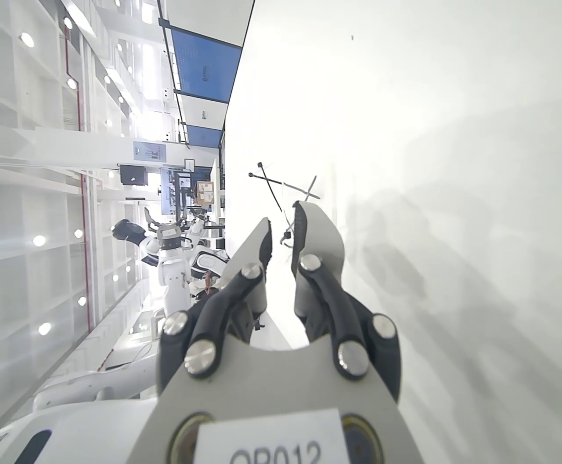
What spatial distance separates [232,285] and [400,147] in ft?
0.348

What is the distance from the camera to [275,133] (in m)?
0.306

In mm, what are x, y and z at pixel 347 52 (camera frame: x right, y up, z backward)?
(38, 122, -146)

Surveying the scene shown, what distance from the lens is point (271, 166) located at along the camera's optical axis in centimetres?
32.0

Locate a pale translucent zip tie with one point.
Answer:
(308, 190)

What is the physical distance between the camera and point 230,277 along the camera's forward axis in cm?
8.6

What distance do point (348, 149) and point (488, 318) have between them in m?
0.117

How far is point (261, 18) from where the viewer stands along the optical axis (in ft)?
1.114

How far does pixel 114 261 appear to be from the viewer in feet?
14.644

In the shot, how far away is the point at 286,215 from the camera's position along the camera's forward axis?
0.267 m

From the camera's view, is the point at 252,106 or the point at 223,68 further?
the point at 223,68

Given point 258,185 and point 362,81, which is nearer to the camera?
point 362,81

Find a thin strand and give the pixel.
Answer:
(287,234)

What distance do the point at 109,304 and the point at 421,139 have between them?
6.250 m

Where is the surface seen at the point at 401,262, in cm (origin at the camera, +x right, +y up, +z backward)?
(5.5, -2.4, -10.1)

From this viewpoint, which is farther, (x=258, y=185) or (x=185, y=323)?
(x=258, y=185)

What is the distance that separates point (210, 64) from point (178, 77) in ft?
1.700

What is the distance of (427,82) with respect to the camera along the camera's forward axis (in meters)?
0.090

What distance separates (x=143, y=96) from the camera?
4.331 m
